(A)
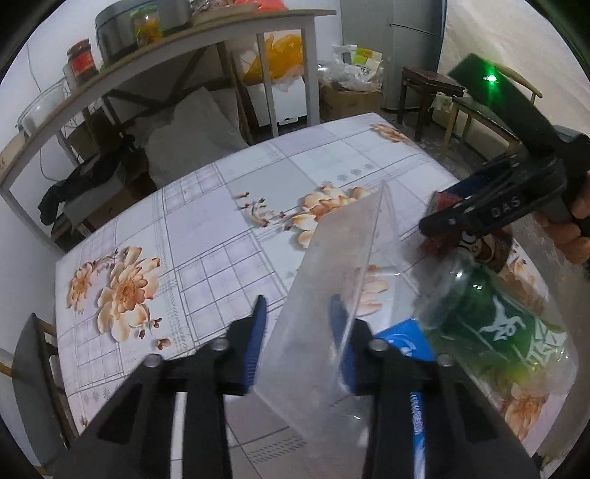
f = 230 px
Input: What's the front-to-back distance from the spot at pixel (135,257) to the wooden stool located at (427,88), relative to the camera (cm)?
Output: 60.7
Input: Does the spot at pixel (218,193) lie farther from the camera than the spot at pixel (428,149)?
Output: No.
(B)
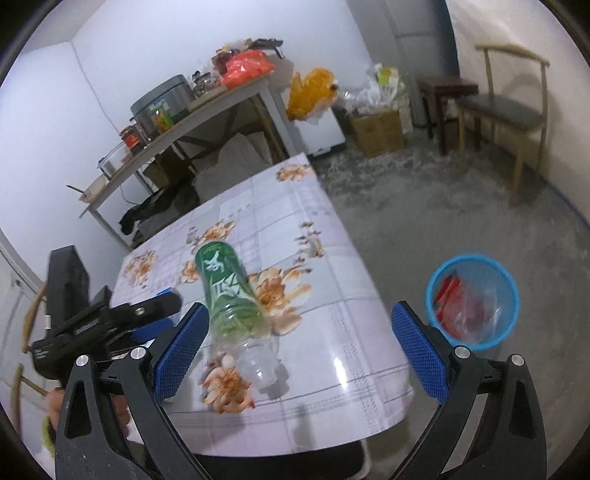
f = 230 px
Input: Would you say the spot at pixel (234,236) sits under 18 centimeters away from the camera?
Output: No.
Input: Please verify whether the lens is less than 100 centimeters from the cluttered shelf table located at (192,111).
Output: Yes.
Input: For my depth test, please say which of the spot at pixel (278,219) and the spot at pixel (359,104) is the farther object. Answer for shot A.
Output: spot at pixel (359,104)
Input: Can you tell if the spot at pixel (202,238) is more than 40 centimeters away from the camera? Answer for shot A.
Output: No.
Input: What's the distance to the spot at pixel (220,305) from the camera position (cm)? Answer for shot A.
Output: 21.1
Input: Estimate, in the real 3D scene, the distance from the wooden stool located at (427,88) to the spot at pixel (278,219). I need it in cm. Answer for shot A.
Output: 130.1
